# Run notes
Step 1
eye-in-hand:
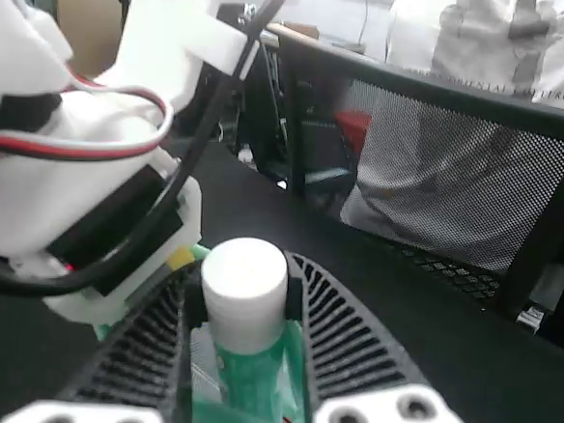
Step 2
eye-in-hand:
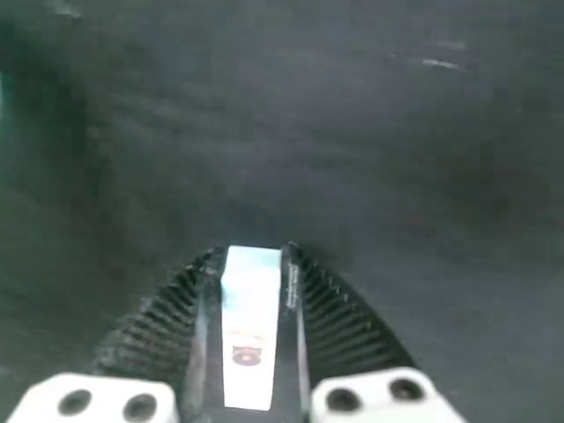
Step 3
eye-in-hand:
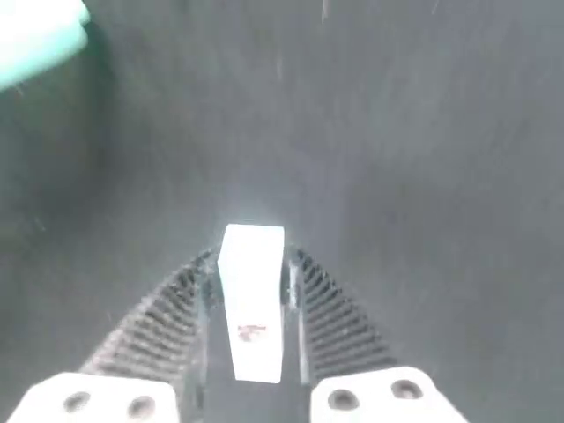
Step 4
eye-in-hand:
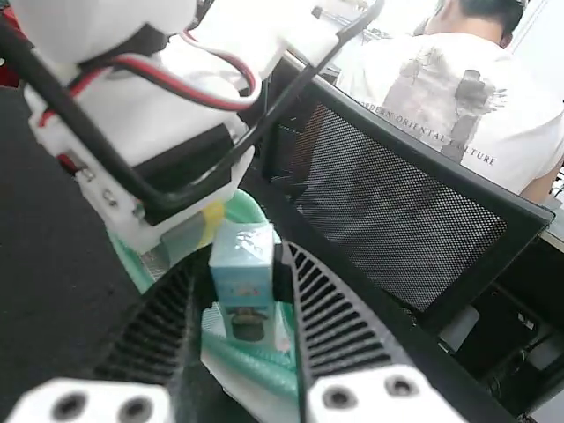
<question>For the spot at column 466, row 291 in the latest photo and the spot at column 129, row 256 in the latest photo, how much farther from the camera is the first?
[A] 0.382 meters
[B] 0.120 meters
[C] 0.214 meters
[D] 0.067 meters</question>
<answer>[A] 0.382 meters</answer>
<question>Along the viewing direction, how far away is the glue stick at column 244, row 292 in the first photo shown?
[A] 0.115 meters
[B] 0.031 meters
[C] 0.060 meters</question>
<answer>[A] 0.115 meters</answer>
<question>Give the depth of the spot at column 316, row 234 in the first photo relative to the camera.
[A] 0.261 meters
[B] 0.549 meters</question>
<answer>[B] 0.549 meters</answer>
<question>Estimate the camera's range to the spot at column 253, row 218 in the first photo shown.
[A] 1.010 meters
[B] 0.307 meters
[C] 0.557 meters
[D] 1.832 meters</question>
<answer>[C] 0.557 meters</answer>
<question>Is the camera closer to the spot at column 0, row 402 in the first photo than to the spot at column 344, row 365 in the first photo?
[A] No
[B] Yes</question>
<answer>[A] No</answer>
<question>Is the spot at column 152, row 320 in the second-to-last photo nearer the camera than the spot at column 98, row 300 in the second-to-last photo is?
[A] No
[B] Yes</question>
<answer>[B] Yes</answer>
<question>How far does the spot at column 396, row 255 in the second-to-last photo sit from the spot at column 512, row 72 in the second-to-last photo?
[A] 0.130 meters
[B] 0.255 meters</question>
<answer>[A] 0.130 meters</answer>
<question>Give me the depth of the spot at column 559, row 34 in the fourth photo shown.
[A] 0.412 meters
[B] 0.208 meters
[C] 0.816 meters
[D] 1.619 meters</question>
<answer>[D] 1.619 meters</answer>
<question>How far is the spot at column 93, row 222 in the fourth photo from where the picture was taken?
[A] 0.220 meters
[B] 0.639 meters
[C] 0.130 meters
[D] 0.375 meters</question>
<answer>[D] 0.375 meters</answer>
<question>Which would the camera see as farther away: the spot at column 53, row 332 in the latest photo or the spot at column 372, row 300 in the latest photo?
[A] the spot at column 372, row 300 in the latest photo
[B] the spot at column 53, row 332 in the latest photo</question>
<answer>[A] the spot at column 372, row 300 in the latest photo</answer>
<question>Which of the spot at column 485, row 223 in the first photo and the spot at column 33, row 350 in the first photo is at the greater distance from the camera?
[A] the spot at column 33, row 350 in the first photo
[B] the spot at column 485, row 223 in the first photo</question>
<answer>[B] the spot at column 485, row 223 in the first photo</answer>
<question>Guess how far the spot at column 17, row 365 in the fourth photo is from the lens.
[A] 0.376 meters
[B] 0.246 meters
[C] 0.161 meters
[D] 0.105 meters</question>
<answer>[B] 0.246 meters</answer>
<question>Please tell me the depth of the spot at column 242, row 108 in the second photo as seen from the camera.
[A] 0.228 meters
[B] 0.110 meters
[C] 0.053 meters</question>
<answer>[B] 0.110 meters</answer>
